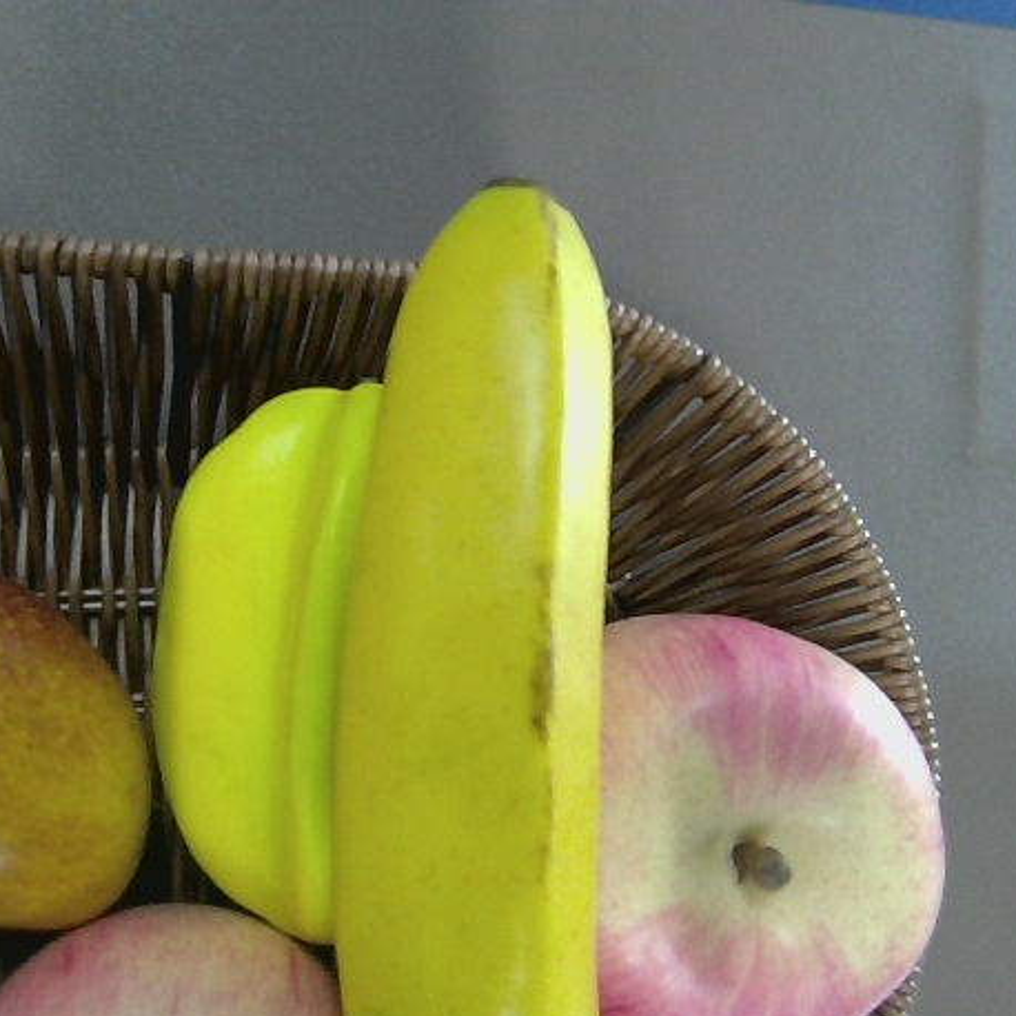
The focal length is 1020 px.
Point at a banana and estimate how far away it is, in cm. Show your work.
Pixel: (469, 688)
Edges: (346, 622), (598, 627)
Apparent span = √((598 − 346)² + (627 − 622)²) = 252 px
Real span ≈ 3.8 cm
Depth = focal length × real span ÷ apparent span = 1020 × 3.8 ÷ 252 = 15.4 cm
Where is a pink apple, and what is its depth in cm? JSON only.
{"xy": [775, 837], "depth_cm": 17.5}
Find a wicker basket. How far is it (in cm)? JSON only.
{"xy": [5, 400], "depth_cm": 20.9}
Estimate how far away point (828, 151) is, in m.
0.27
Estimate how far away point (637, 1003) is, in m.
0.17
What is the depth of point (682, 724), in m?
0.17
